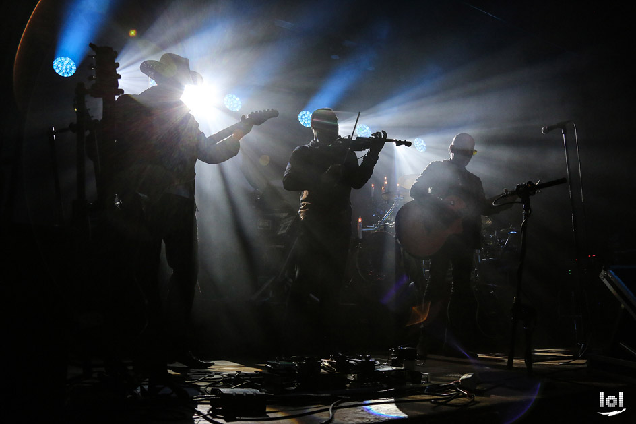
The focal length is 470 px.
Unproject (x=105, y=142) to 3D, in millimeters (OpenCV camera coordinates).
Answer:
(-1080, -352, 2377)

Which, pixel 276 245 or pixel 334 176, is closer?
pixel 334 176

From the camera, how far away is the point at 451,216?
4066 millimetres

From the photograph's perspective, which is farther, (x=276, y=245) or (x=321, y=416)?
(x=276, y=245)

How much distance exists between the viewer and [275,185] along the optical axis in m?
7.43

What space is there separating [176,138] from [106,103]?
0.48 m

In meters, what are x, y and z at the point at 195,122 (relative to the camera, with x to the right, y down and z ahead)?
(-0.65, -0.48, 2.48)

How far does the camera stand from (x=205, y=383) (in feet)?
8.54

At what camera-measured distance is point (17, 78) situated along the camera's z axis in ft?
18.2

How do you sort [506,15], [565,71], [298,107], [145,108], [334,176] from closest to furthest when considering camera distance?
[145,108] → [334,176] → [506,15] → [565,71] → [298,107]

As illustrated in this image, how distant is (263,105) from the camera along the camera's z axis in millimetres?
9016

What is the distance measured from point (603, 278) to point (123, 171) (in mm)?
3005

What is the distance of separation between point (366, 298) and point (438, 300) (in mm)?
1323

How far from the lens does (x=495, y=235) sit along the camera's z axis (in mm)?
6387

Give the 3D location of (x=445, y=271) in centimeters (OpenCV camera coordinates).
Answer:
(110, 51, 403)

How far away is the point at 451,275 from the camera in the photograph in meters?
5.86

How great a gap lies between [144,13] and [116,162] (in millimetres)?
4794

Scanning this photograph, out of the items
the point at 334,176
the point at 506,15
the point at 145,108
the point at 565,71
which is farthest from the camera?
the point at 565,71

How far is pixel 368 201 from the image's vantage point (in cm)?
966

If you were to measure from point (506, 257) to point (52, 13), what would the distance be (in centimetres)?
657

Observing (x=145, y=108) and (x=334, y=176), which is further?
(x=334, y=176)

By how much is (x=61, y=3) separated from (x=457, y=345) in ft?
19.8

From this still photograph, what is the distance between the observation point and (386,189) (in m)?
8.20
